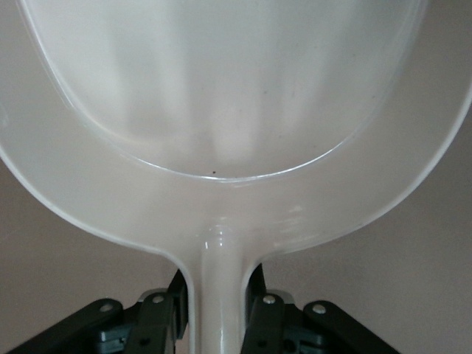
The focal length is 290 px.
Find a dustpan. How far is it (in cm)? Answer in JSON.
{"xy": [222, 103], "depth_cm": 17.4}
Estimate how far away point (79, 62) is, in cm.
16.7
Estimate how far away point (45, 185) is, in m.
0.136
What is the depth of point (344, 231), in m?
0.149
